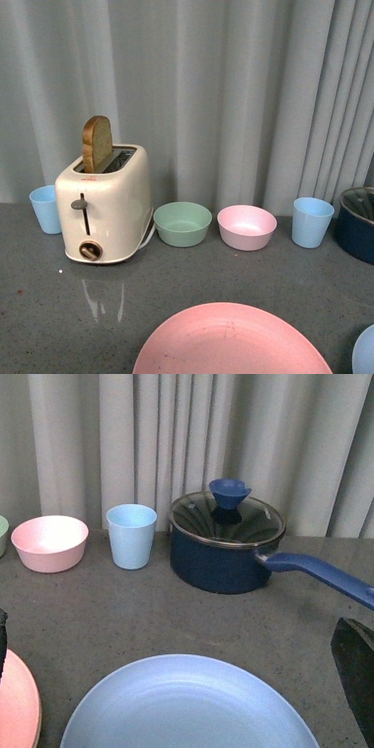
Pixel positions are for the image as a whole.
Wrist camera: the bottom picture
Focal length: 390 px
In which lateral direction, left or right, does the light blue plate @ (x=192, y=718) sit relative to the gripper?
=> right
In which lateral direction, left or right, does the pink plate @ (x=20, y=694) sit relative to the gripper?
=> left
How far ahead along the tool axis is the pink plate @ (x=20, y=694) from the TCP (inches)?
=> approx. 6.8 inches
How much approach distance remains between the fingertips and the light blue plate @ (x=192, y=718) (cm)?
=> approx. 16.7 centimetres
